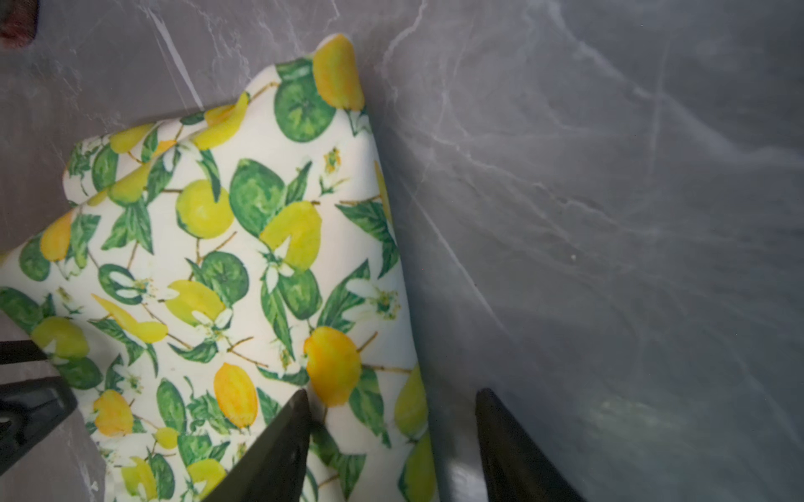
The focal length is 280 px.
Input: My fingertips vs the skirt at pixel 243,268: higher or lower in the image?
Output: In the image, the fingertips appear lower than the skirt at pixel 243,268.
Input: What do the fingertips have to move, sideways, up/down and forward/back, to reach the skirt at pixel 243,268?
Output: The move is 2.0 in left, 1.4 in up and 1.0 in forward.
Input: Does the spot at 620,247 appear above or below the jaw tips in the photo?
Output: The spot at 620,247 appears above the jaw tips in the photo.
